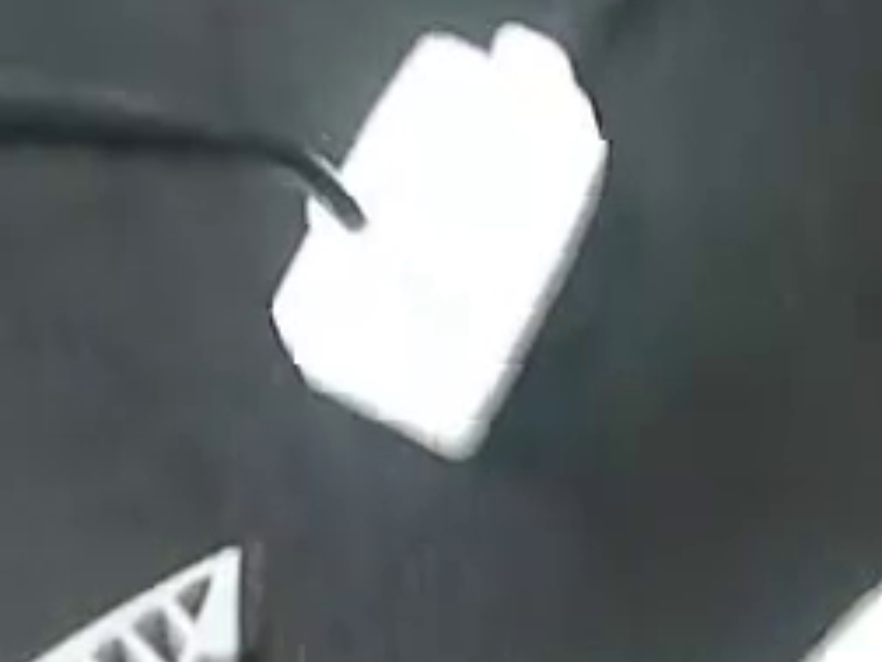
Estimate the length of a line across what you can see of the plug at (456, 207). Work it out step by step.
Actual size ≈ 6.5 cm
Edge pixels: (356, 408), (543, 35)
Apparent size = sqrt((543 - 356)^2 + (408 - 35)^2) = 417 px
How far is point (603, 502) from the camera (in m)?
0.233
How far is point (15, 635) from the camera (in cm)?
23.2
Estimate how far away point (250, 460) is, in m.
0.238
